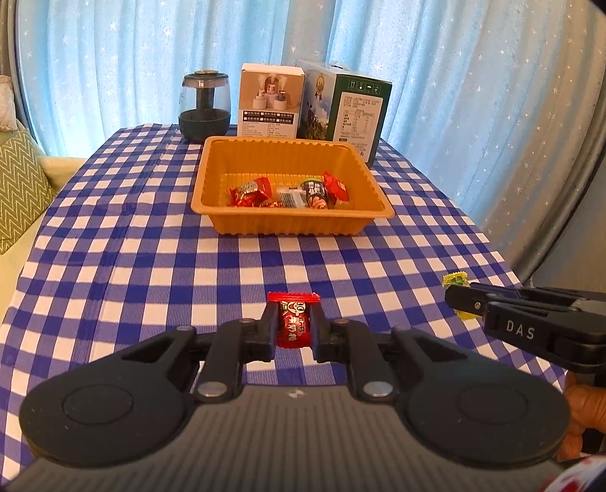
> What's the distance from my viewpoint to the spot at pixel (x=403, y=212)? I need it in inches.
19.7 in
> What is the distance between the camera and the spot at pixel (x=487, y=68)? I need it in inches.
25.1 in
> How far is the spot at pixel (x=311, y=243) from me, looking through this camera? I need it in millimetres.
402 mm
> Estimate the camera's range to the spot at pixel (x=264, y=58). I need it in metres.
0.784 m
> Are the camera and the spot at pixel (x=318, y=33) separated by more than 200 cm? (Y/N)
N
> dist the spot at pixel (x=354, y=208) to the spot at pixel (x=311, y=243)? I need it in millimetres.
113 mm
